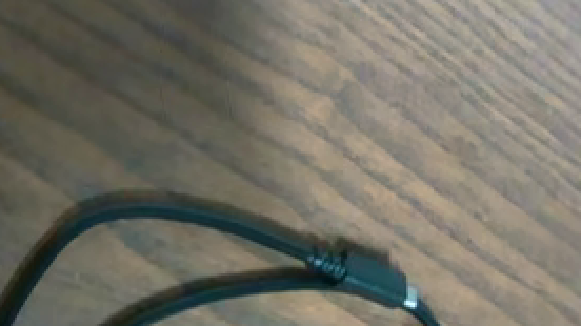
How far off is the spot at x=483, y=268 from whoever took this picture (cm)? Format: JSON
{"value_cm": 23.7}
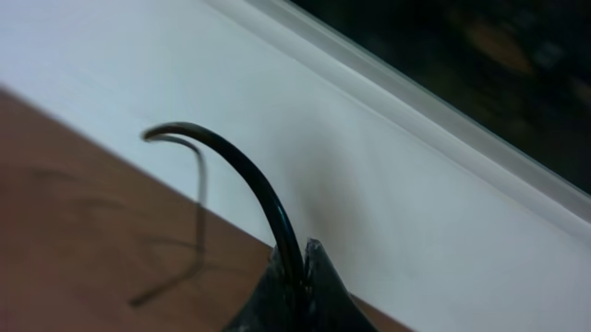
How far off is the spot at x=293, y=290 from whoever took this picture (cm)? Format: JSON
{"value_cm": 6.5}
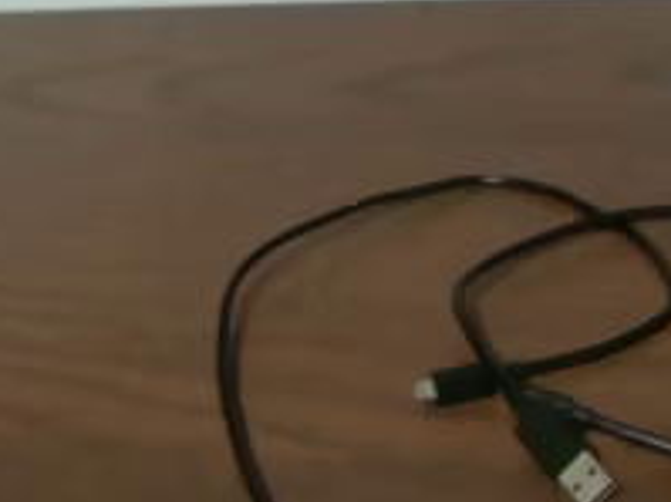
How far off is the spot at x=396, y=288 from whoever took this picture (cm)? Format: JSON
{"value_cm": 40.9}
